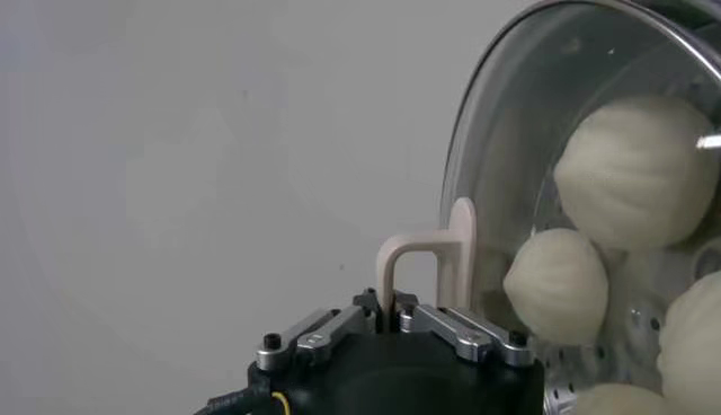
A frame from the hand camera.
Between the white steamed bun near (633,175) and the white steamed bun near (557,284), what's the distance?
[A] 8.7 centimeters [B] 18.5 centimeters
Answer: [A]
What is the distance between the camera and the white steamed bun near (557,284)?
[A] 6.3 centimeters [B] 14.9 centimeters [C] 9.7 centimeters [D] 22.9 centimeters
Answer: [D]
